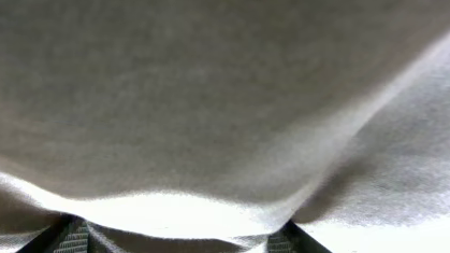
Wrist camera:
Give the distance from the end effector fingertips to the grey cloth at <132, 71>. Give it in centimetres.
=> Around 4.8 cm, I'd say.
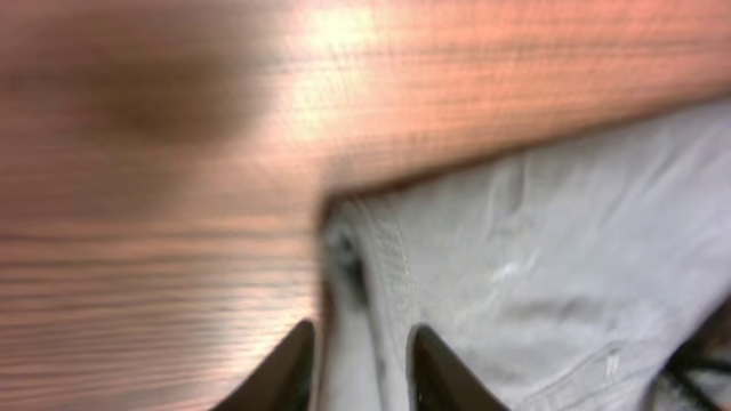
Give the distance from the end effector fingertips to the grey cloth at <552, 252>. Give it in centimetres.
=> Around 15.2 cm, I'd say.
